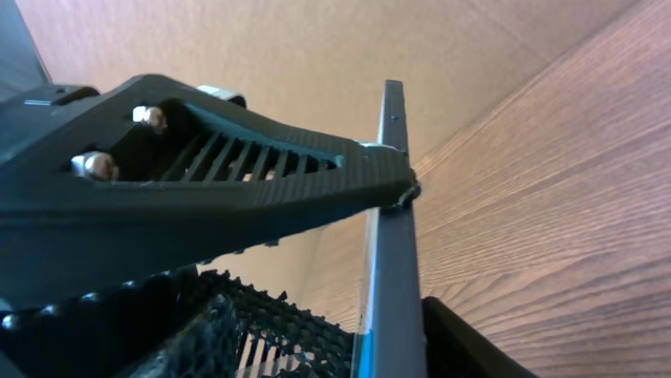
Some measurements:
<question>distance from camera to point x=664, y=272?</question>
<answer>Roughly 23 cm</answer>
<question>How far into the scene is point x=352, y=295, counting from the camera?</question>
<answer>Roughly 64 cm</answer>
<question>Which is further into the scene, point x=576, y=318 or point x=229, y=131?</question>
<answer>Point x=576, y=318</answer>
<question>How much distance separates the camera from point x=127, y=162?</question>
<answer>Roughly 7 cm</answer>
<question>Compute the norm of the vector from point x=500, y=125 to point x=352, y=295.</question>
<answer>Roughly 39 cm</answer>
